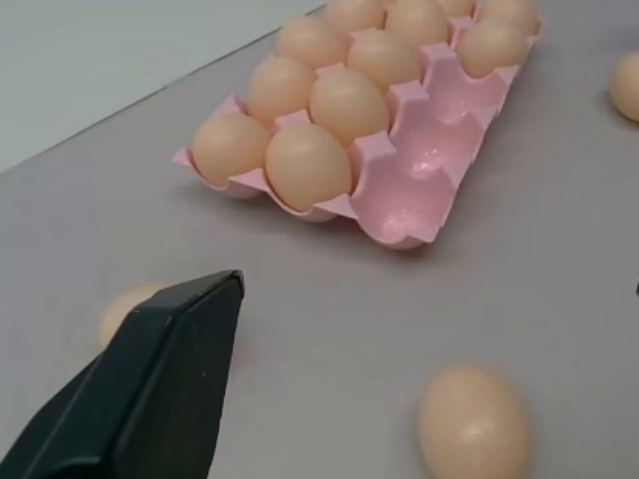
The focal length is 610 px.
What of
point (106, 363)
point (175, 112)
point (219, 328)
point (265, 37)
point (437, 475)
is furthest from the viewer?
point (265, 37)

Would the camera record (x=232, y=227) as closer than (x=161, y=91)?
Yes

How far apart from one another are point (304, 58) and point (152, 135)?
99 mm

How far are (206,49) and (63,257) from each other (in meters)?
0.194

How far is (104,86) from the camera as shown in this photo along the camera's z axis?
15.79 inches

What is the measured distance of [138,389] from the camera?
6.5 cm

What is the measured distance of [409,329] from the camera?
25.0 centimetres

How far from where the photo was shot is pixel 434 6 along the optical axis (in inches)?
14.21

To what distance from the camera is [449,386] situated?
199 mm

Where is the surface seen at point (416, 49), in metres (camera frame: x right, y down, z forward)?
(0.056, -0.109, 0.343)

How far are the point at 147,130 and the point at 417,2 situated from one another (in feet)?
0.580

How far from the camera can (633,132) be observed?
0.333 meters

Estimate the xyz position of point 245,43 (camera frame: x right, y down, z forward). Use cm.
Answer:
(-5.0, -13.6, 42.9)

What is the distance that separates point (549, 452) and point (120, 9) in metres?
0.436

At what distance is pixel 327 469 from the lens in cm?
21.2

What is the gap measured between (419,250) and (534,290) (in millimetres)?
57

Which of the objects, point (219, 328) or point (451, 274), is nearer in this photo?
point (219, 328)

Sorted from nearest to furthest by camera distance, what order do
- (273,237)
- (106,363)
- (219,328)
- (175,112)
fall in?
(106,363) < (219,328) < (273,237) < (175,112)

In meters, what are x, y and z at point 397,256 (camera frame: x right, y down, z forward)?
(0.037, 0.008, 0.282)

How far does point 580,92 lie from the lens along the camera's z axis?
0.366 metres

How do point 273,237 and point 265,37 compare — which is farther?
point 265,37

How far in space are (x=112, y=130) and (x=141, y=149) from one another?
0.028 meters

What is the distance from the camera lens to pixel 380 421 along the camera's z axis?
0.222 metres
